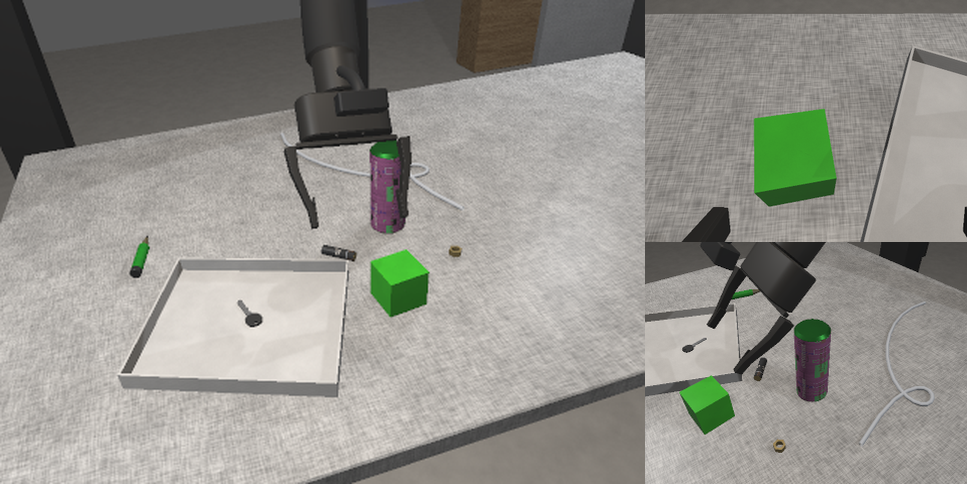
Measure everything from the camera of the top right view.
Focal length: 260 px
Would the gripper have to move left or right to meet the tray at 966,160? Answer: right
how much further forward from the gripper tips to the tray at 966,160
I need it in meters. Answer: ~0.112 meters
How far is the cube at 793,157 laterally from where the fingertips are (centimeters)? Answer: left by 3.6 centimeters
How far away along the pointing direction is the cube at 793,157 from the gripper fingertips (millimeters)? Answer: ~57 millimeters
